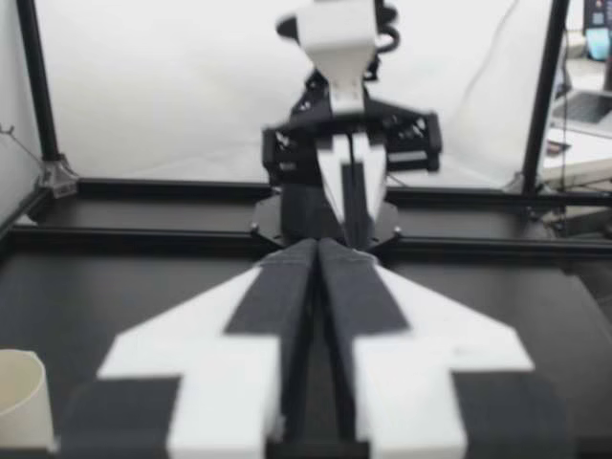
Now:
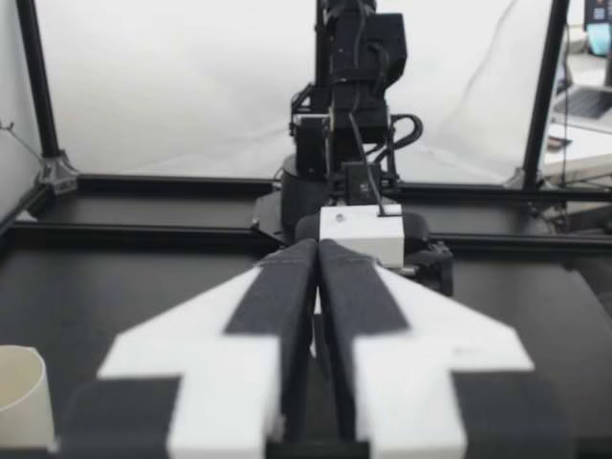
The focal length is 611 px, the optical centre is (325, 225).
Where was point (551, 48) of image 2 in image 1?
[550, 49]
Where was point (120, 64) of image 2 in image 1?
[120, 68]
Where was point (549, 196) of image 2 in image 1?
[548, 200]
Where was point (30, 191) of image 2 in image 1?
[29, 195]
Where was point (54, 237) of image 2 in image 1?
[53, 241]
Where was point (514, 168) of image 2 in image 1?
[514, 173]
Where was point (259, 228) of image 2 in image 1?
[259, 232]
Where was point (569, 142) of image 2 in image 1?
[568, 146]
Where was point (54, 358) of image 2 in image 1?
[53, 361]
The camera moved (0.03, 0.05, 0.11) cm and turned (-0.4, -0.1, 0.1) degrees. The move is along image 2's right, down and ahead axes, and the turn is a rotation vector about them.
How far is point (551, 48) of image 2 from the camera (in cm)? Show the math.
In image 1: (550, 49)
Lens distortion: small
Corrected for the turn = (550, 49) rotated by (0.4, 0.1, -0.1) degrees = (551, 44)
Disparity in y = 44 − 48 = -4 px, too small to triangulate
Estimated depth ≈ 84.3 cm
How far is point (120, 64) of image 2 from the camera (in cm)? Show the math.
In image 1: (120, 68)
Lens distortion: small
Corrected for the turn = (120, 68) rotated by (0.4, 0.1, -0.1) degrees = (121, 64)
Disparity in x = 121 − 120 = 1 px, too small to triangulate
Estimated depth ≈ 85.4 cm
